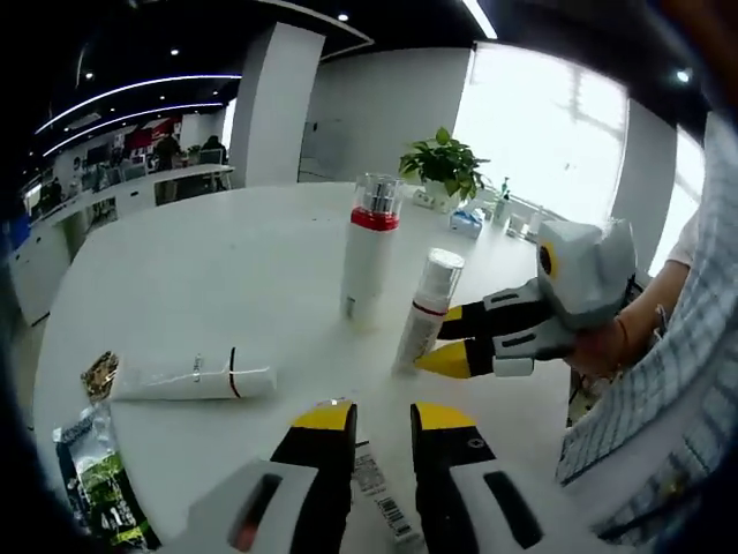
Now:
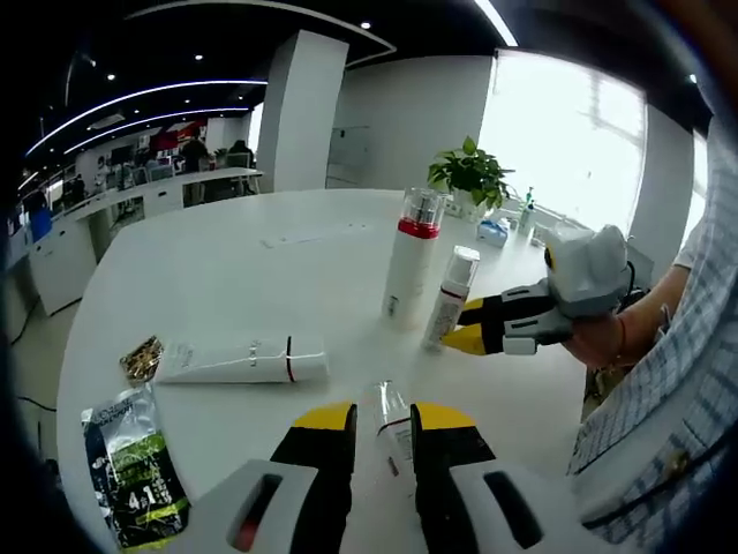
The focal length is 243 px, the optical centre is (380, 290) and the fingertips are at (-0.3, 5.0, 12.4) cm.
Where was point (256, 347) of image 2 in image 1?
[200, 362]
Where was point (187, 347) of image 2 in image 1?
[135, 363]
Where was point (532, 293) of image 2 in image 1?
[521, 298]
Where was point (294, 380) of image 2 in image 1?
[240, 396]
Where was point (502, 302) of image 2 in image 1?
[485, 311]
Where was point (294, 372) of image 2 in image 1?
[239, 388]
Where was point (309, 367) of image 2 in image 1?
[255, 383]
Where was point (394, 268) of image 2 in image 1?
[350, 265]
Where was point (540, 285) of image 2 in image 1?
[528, 287]
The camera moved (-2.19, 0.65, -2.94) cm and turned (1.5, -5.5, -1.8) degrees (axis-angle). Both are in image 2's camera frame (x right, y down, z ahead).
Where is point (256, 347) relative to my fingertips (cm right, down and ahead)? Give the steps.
Same point in image 1: (200, 362)
Lens distortion: too large to triangulate
Depth by eye ~ 19.5 cm
Right of the camera ~ -11.2 cm
Down from the camera ~ 5.2 cm
Offset = (right, down, depth) - fingertips = (-11.2, 5.2, 19.5) - (-0.3, 5.0, 12.4) = (-10.9, 0.2, 7.1) cm
If I closed now, would that point be between the fingertips? no
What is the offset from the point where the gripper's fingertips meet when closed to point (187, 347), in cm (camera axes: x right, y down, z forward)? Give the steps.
Same point in image 1: (135, 363)
Lens distortion: too large to triangulate
Depth by eye ~ 18.3 cm
Right of the camera ~ -19.5 cm
Down from the camera ~ 5.8 cm
Offset = (right, down, depth) - fingertips = (-19.5, 5.8, 18.3) - (-0.3, 5.0, 12.4) = (-19.2, 0.8, 5.9) cm
If I closed now, would that point be between the fingertips? no
